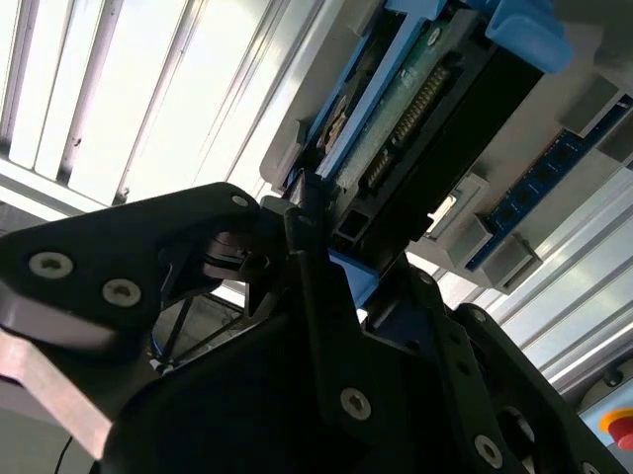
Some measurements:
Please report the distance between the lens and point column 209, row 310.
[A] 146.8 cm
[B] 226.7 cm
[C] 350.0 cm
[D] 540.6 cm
A
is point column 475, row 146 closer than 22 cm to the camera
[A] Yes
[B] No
A
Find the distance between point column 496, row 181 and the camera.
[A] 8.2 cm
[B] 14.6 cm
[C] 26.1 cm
C
